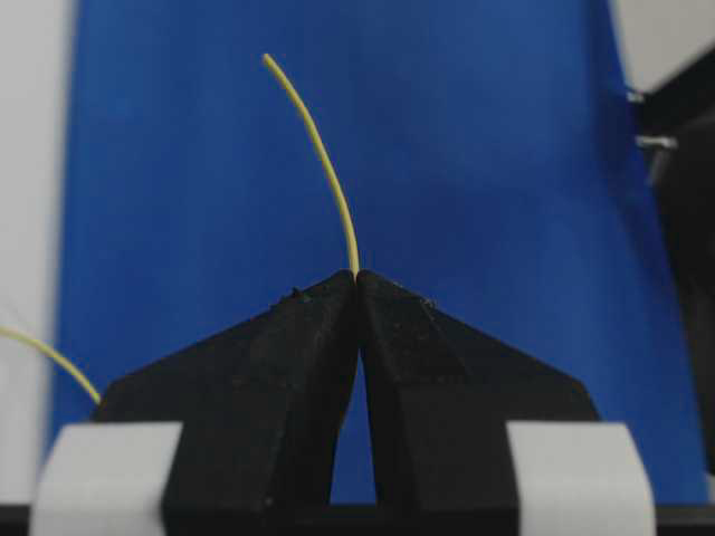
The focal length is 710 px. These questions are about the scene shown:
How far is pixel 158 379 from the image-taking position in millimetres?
79

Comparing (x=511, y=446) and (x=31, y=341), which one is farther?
(x=31, y=341)

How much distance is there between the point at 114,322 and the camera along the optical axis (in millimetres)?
287

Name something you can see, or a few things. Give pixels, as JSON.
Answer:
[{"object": "solder", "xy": [318, 151]}]

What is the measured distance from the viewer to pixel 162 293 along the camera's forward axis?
294 millimetres

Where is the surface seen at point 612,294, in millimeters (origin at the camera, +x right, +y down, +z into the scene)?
(137, 16, 362)

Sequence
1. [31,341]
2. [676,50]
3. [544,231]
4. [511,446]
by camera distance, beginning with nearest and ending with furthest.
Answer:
[511,446] < [31,341] < [544,231] < [676,50]

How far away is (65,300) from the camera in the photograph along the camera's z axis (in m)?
0.29

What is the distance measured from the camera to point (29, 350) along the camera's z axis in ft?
0.93

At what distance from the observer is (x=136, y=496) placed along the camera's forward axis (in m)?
0.06

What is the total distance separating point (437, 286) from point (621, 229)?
11.5cm

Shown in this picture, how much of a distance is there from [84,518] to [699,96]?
1.492 ft

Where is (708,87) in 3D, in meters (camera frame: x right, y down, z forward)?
(0.219, -0.106, 0.424)

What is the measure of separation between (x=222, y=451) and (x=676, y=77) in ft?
1.48

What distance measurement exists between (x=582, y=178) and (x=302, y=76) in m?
0.16

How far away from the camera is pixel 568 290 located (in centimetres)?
35.6

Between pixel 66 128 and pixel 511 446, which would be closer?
pixel 511 446

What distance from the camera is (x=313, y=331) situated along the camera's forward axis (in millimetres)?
100
